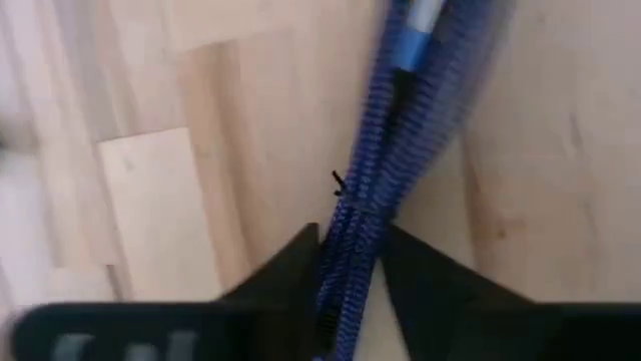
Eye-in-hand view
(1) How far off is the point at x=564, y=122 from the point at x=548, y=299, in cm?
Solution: 5.7 cm
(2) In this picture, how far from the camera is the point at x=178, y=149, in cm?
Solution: 12.1 cm
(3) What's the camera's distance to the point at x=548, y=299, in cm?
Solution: 10.5 cm
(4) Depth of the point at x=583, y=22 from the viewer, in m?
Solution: 0.091 m
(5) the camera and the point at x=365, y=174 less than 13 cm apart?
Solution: yes
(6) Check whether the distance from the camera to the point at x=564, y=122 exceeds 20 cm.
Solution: no
